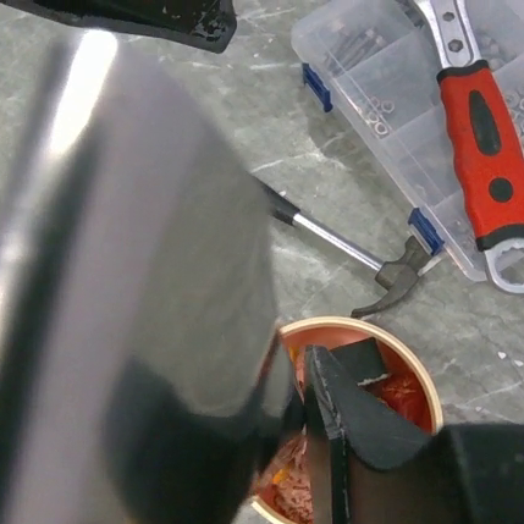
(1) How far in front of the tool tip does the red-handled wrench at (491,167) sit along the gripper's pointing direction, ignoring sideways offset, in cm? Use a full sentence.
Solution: The forward offset of the red-handled wrench at (491,167) from the gripper's fingertips along the tool axis is 15.3 cm.
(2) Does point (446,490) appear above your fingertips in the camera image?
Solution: No.
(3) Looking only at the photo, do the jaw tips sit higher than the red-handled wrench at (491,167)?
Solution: No.
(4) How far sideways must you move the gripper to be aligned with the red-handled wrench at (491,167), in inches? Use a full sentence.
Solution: Laterally, the red-handled wrench at (491,167) lies away from the gripper tips by 4.7 in to the right.
